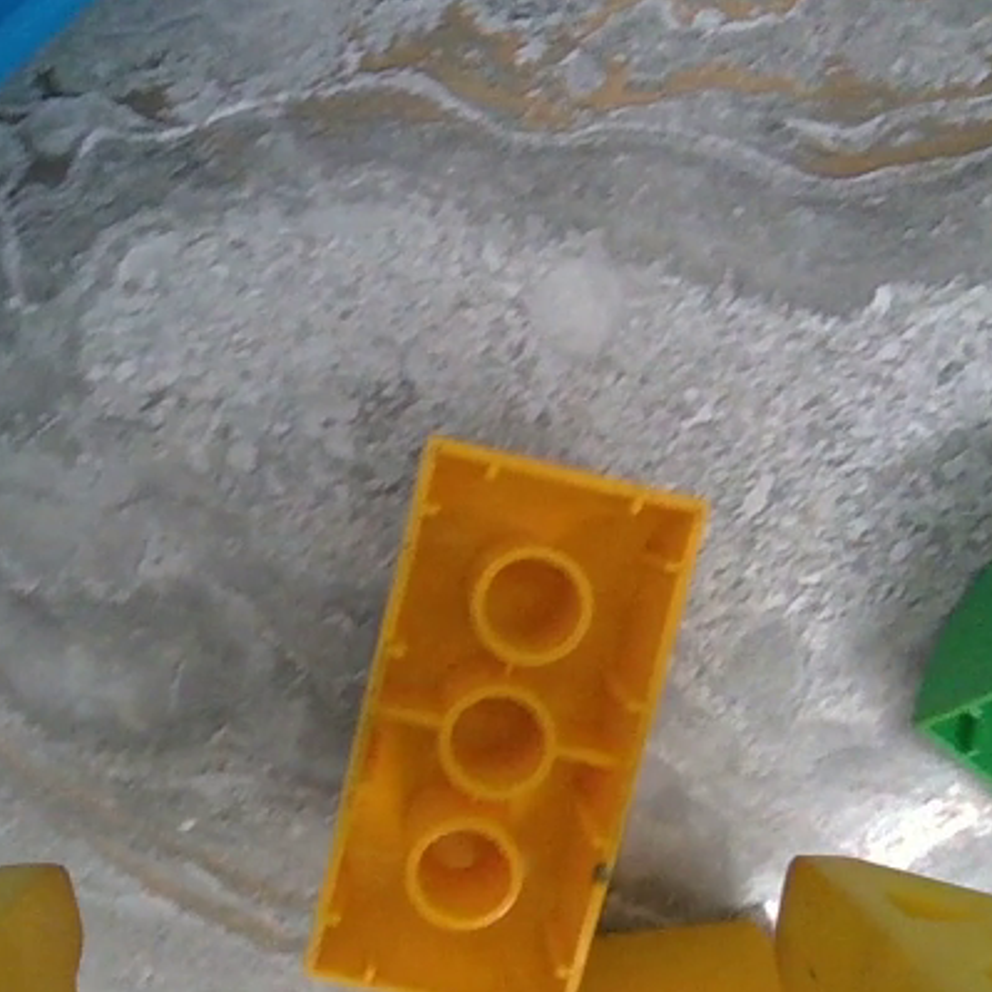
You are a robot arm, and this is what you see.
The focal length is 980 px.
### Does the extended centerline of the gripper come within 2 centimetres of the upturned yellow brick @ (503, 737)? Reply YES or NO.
YES.

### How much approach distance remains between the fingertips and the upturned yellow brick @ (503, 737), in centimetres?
2.5

